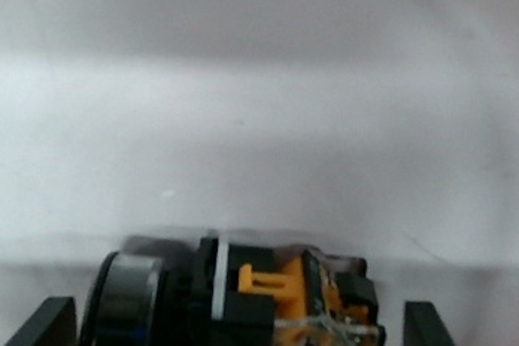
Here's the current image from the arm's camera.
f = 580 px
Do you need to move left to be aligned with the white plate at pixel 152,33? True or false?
true

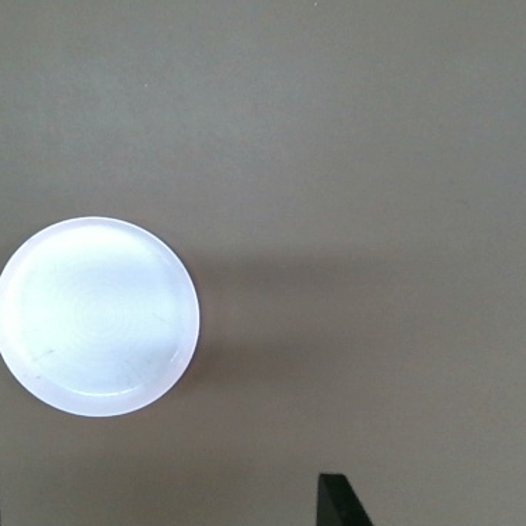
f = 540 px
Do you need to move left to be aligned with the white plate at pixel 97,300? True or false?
true

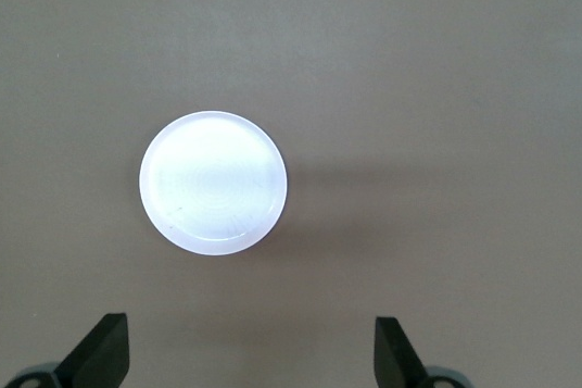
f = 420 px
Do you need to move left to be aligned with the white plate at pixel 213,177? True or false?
true

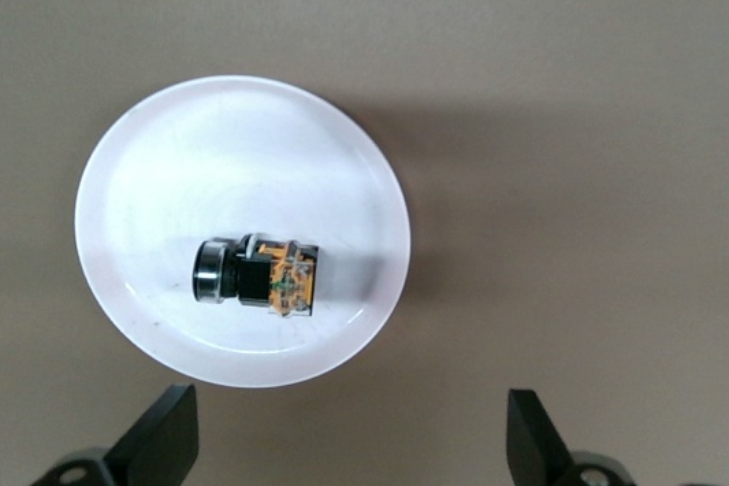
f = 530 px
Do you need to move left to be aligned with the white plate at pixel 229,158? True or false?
true

